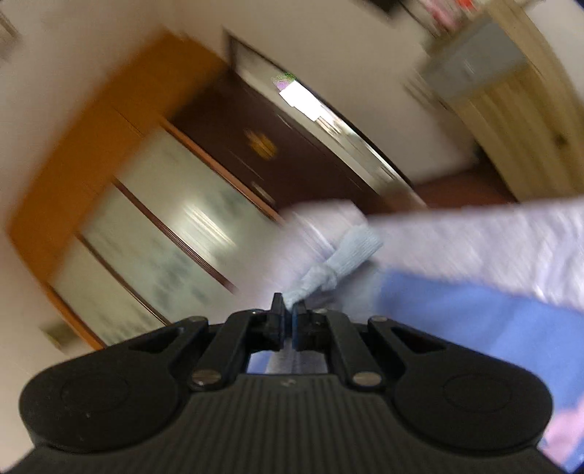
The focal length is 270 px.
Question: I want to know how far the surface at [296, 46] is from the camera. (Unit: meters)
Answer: Approximately 1.43 meters.

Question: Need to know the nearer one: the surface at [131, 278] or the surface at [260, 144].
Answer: The surface at [131, 278] is nearer the lens.

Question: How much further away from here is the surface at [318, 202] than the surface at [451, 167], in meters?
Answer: The gap is 1.01 meters.

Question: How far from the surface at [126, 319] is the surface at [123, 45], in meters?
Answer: About 2.55 meters, straight-line.

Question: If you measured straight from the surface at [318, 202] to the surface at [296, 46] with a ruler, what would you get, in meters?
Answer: Around 1.39 meters.

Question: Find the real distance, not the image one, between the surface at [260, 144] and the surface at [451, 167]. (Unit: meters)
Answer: About 1.65 meters, straight-line.

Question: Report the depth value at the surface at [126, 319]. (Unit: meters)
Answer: 2.06 meters, roughly.

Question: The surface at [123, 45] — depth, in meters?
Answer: I'd estimate 1.73 meters.

